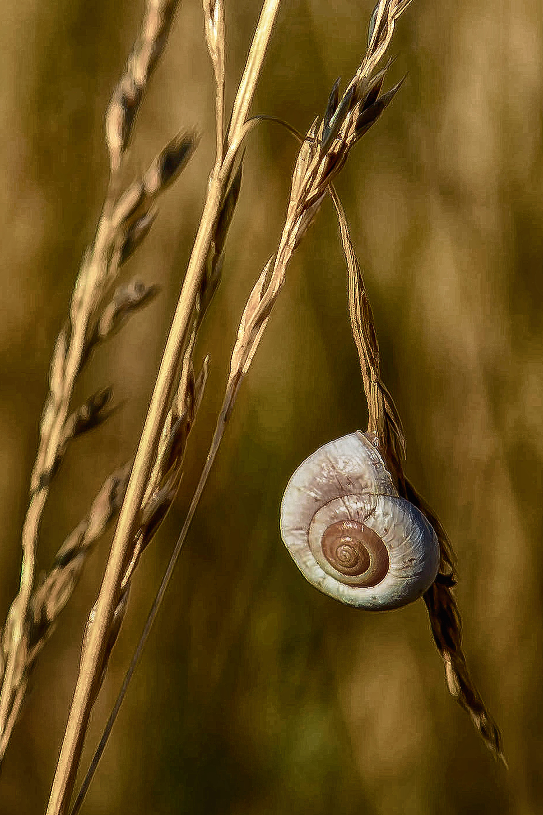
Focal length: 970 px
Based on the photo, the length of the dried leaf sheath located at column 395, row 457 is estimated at 0.055 m.
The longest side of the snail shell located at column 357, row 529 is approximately 0.018 m.
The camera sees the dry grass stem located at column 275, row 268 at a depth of 0.079 m.
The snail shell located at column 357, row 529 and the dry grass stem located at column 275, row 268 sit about 0.035 m from each other.
